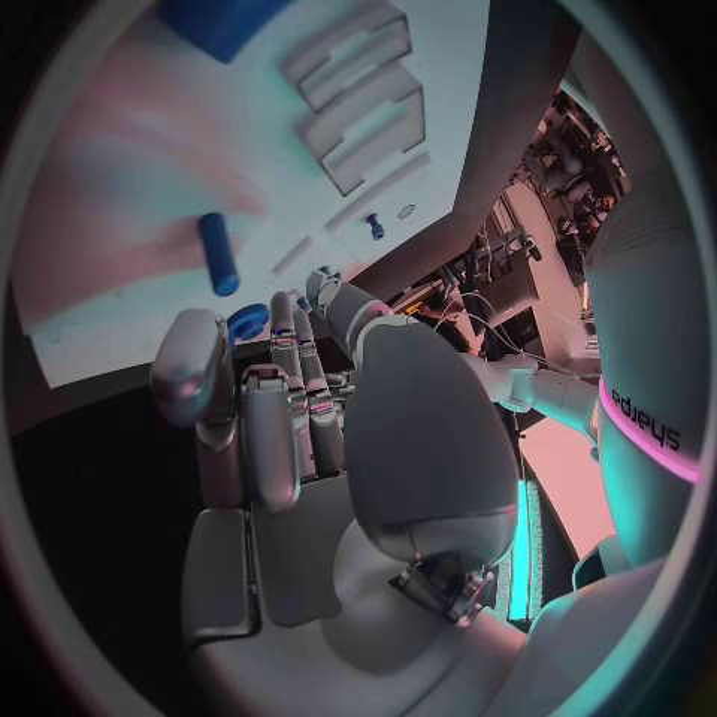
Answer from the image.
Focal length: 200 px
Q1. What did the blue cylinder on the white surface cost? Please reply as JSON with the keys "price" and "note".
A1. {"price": null, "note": "The photo doesn't show what the blue cylinder cost, so I can't tell."}

Q2. Estimate, in the real 3D scene, the distance from the blue peg at (221,251) to point (296,191). (Unit: millimeters) Number only.
A2. 67

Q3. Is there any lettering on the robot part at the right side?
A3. Yes, there is.

Q4. Quick one: depth of the blue peg at (221,251)? (Unit: millimeters) Number only.
A4. 88

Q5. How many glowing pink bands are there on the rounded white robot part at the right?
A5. Just one.

